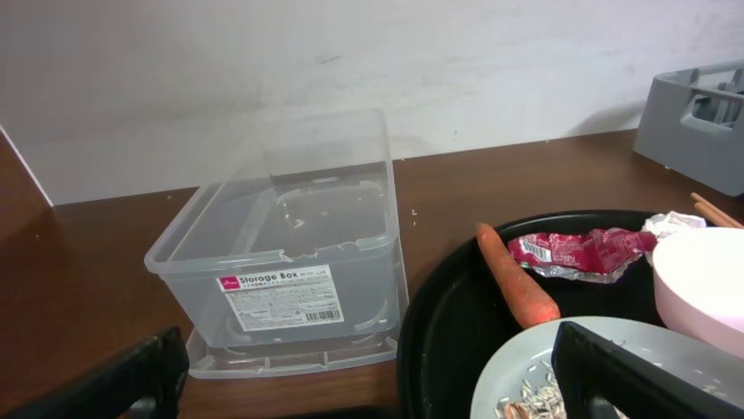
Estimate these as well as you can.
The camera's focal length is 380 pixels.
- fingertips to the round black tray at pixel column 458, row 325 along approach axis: 17.0 cm
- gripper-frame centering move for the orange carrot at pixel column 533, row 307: right 12.1 cm, down 12.0 cm
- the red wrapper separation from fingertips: 31.9 cm
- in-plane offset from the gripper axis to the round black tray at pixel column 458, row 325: right 7.1 cm, down 15.2 cm
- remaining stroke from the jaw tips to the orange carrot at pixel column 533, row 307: 15.4 cm
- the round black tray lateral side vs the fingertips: right
